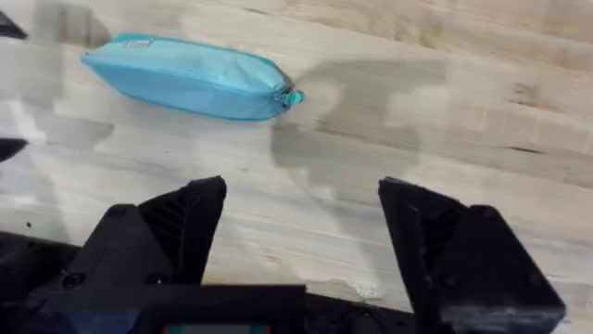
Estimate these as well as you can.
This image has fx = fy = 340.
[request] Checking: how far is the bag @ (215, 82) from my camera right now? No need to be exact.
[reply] Roughly 38 cm.
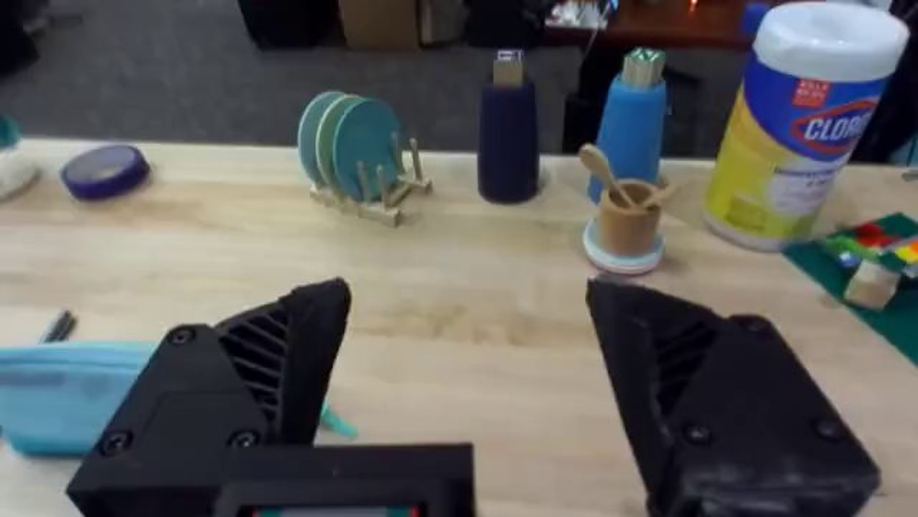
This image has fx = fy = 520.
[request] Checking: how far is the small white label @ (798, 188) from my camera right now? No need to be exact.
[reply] Roughly 49 cm.
